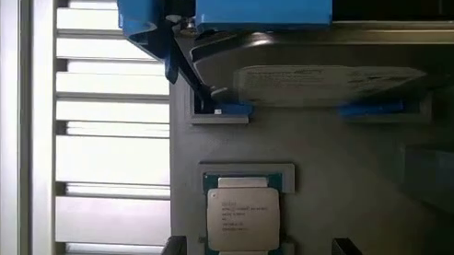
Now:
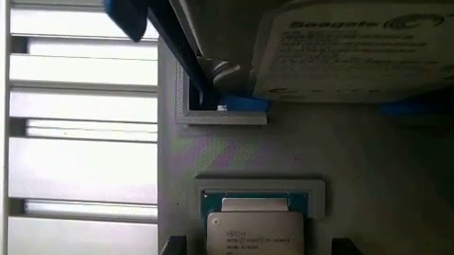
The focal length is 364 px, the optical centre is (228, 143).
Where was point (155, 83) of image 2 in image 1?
[167, 93]
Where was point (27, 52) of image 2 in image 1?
[67, 70]
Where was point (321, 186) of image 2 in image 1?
[292, 168]
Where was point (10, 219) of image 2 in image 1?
[57, 198]
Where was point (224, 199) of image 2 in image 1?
[219, 179]
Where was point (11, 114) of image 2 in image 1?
[57, 118]
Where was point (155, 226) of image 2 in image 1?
[168, 202]
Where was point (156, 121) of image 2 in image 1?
[168, 122]
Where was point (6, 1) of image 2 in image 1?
[54, 32]
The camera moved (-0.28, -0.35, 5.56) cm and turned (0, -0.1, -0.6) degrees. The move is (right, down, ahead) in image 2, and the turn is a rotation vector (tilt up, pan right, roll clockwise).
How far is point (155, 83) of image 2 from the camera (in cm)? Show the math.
Match in image 1: (167, 93)
Lens distortion: small
Corrected for the turn = (167, 93) rotated by (0, 0.1, 0.6) degrees = (168, 92)
Parallax in x = 168 - 155 = 13 px
Pixels from centre = 168 - 228 = -60 px
Depth = (focal length * move right - pixels from centre * move ahead) / parallax = (364 * (-0.28) - (-60) * 5.56) / 13 = (-101.92 - (-333.6)) / 13 = 231.68 / 13 = 17.8 cm
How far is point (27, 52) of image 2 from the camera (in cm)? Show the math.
Match in image 1: (67, 70)
Lens distortion: small
Corrected for the turn = (67, 70) rotated by (0, 0.1, 0.6) degrees = (69, 68)
Parallax in x = 69 - 27 = 42 px
Pixels from centre = 69 - 228 = -159 px
Depth = (focal length * move right - pixels from centre * move ahead) / parallax = (364 * (-0.28) - (-159) * 5.56) / 42 = (-101.92 - (-884.04)) / 42 = 782.12 / 42 = 18.6 cm
